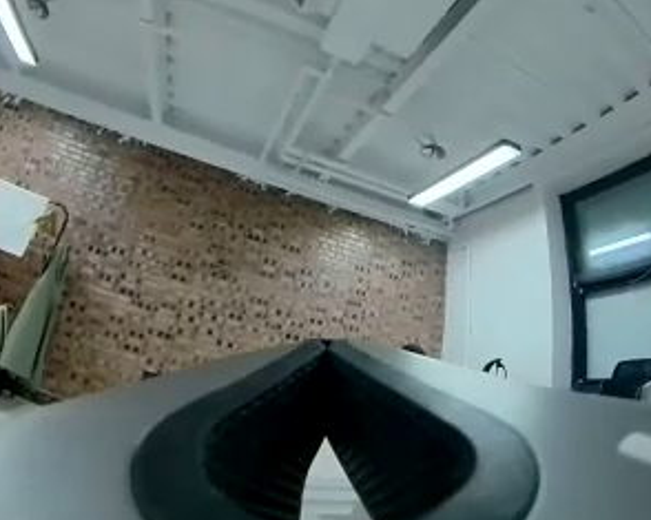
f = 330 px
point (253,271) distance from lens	297.6 cm
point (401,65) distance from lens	196.7 cm
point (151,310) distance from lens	260.7 cm
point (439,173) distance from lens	317.6 cm
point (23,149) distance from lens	230.2 cm
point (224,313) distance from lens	282.5 cm
